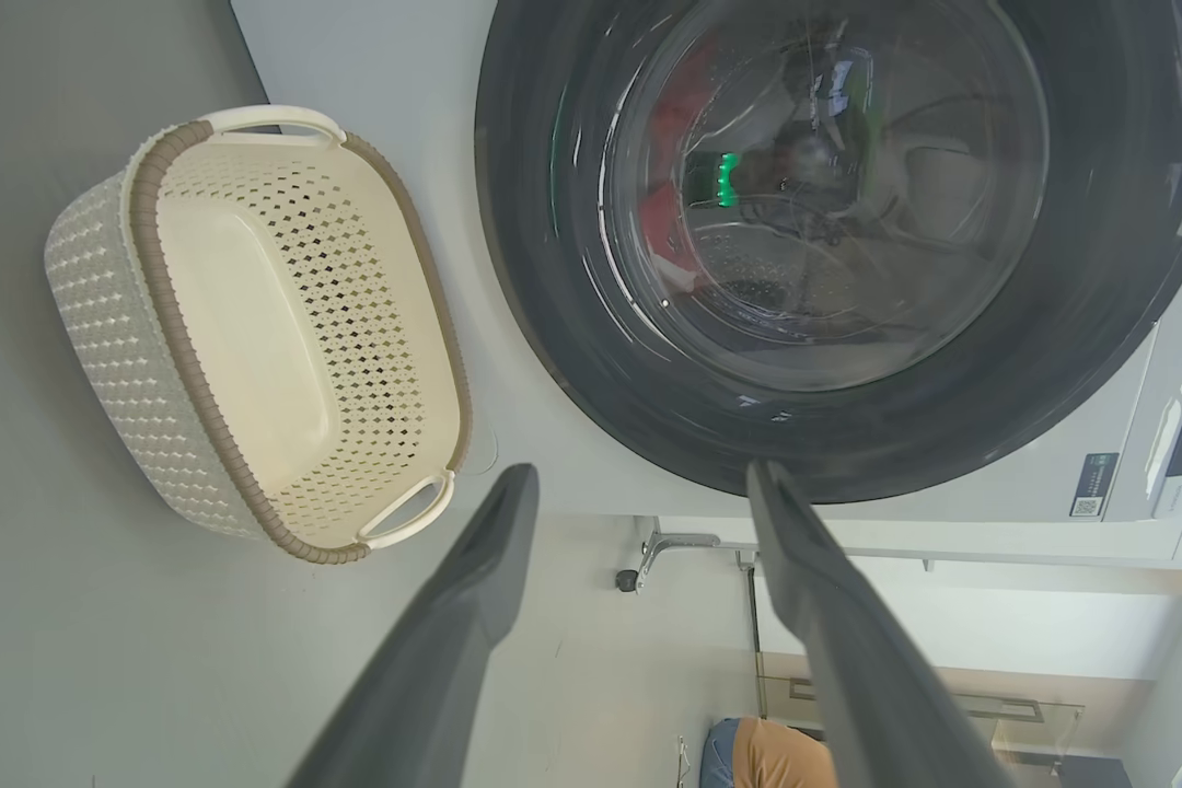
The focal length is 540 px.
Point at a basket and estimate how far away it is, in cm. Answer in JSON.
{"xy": [243, 269], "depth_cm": 43.2}
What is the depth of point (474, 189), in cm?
40.9
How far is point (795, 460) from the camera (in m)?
0.430
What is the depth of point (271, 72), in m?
0.380
